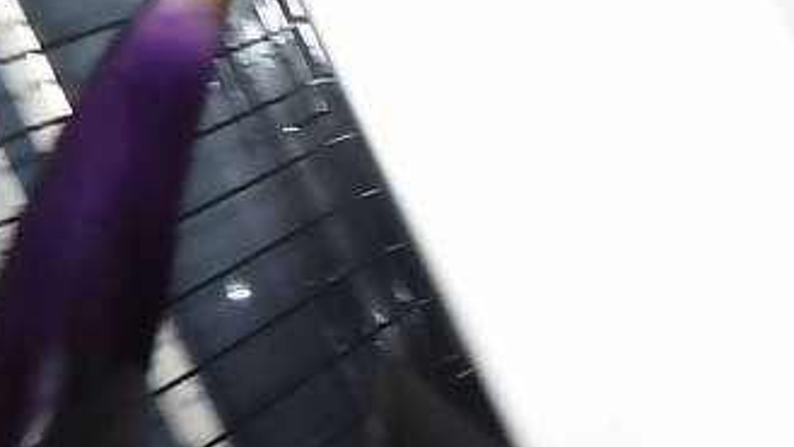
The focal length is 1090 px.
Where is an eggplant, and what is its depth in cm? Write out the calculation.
Position in the image: (78, 300)
Edges: (40, 182), (175, 219)
Size in pixels = sqrt((175 - 40)^2 + (219 - 182)^2) = 140 px
True size: about 4.0 cm
Depth = focal length * true size / size in pixels = 1090 * 4.0 / 140 = 31.1 cm
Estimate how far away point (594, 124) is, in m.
0.299
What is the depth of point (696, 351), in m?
0.296
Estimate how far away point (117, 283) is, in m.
0.295
